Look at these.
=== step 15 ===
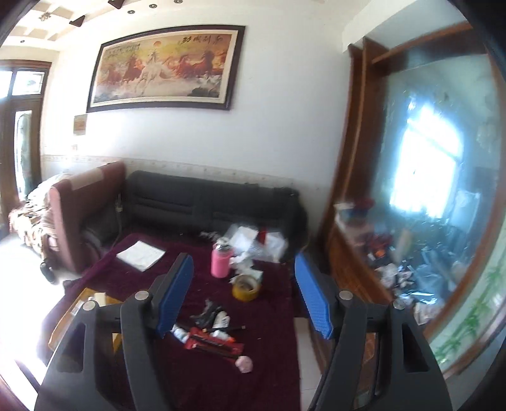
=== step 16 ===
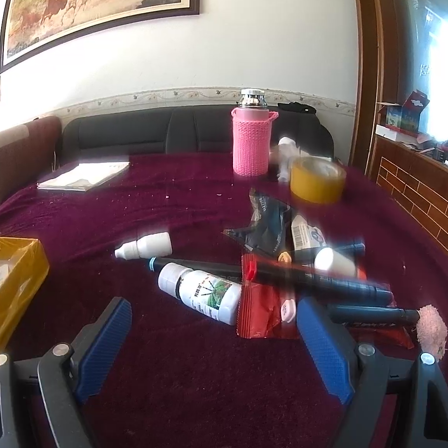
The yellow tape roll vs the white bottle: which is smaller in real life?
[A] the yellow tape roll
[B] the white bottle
B
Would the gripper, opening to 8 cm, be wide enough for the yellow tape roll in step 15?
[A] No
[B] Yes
A
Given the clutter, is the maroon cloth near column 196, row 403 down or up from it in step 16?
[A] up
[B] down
B
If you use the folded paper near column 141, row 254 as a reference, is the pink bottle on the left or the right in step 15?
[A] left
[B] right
B
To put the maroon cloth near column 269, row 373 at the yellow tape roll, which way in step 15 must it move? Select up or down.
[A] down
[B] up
B
